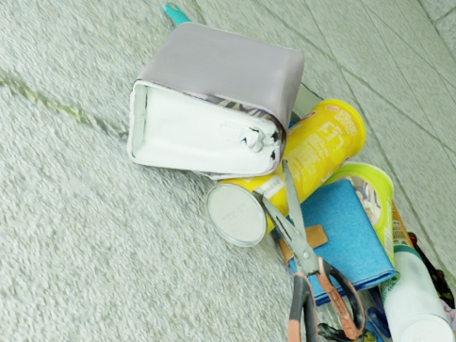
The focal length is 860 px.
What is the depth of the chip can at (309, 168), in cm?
89.6
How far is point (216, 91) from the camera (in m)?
0.804
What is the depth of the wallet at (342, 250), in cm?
94.6
